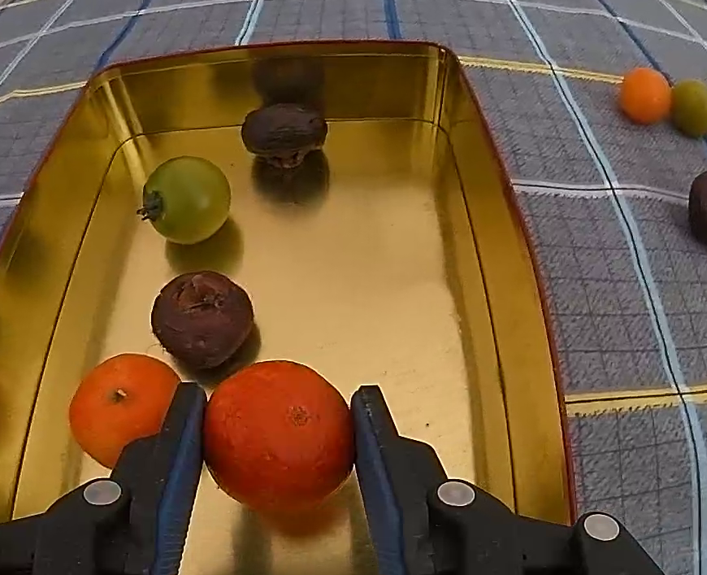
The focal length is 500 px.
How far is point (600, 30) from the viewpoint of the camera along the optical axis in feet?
1.075

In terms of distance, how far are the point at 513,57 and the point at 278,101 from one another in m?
0.166

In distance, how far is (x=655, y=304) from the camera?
0.626 ft

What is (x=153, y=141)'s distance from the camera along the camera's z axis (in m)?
0.238

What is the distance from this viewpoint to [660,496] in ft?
0.480

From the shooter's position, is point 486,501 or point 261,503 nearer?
point 486,501

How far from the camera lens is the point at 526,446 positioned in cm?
14.1

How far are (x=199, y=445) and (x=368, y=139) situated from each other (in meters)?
0.180

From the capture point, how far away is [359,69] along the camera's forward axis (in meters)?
0.219

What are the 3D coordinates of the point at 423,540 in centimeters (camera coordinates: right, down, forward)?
(1.2, 3.9, 7.1)

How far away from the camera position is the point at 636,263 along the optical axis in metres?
0.202

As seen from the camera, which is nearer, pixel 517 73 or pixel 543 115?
pixel 543 115

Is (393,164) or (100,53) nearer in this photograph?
(393,164)

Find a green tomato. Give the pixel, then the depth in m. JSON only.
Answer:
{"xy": [187, 198], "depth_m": 0.182}

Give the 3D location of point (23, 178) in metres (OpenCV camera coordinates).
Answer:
(-0.182, -0.061, 0.230)

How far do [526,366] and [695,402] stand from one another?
93 mm

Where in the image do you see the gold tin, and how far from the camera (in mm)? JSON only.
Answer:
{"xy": [378, 246], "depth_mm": 206}

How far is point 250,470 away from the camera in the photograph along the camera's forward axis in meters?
0.099

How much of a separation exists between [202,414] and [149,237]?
0.126 meters
